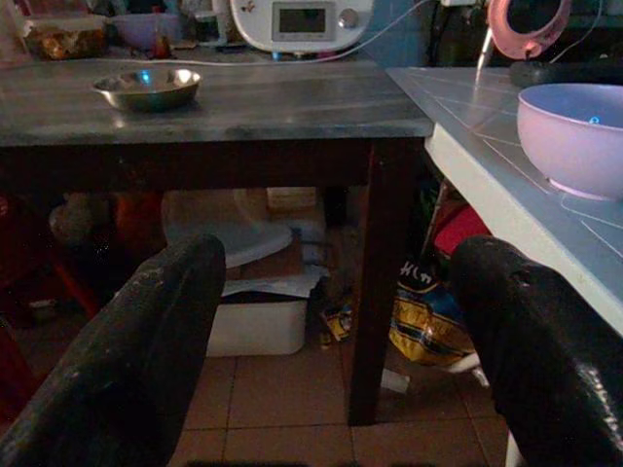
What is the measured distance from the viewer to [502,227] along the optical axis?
1.009 feet

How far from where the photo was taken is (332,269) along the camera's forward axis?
920mm

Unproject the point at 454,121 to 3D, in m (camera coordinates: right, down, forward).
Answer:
(0.166, -0.129, 0.464)

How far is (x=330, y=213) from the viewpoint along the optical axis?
3.589 feet

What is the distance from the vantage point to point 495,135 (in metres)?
0.420

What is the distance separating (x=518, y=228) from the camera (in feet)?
0.947

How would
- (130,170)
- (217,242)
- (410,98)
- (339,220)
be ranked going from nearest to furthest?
(217,242)
(130,170)
(410,98)
(339,220)

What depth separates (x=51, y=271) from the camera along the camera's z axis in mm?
922

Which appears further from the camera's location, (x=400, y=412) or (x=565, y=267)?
(x=400, y=412)

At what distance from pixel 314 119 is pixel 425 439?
0.721 metres

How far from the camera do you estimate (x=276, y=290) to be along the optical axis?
881 millimetres

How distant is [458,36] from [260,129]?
2.128ft

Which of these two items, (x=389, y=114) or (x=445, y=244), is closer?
(x=389, y=114)

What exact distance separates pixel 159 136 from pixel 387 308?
43.4cm

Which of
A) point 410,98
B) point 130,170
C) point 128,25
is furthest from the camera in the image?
point 128,25

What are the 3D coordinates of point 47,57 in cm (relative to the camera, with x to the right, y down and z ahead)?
(-51.0, -33.6, 77.2)

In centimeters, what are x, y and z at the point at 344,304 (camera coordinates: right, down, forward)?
(7.8, 17.5, 96.5)

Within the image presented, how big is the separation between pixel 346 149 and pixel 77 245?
841mm

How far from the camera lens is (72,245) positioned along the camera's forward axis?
100.1 centimetres

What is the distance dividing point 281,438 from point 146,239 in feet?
1.902

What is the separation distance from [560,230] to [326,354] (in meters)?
0.819

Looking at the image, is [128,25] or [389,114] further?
[128,25]

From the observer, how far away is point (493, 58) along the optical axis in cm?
72.5
